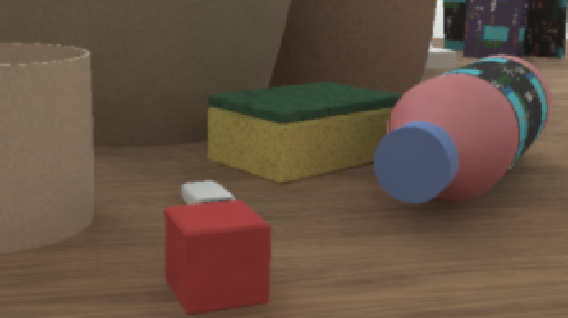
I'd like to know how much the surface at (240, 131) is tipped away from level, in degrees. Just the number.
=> 90
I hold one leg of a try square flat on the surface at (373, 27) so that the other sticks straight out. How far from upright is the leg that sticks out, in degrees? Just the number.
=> 86
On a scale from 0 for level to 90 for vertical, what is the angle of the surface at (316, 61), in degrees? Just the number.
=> 81
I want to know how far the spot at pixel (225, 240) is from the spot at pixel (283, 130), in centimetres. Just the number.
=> 13.4
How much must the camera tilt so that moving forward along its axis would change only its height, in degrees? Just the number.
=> 76
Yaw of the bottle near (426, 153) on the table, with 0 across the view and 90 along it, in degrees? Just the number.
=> 63
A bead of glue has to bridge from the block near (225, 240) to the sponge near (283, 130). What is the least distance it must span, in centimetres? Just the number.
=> 10.4
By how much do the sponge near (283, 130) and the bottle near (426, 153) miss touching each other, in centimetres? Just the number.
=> 1.4
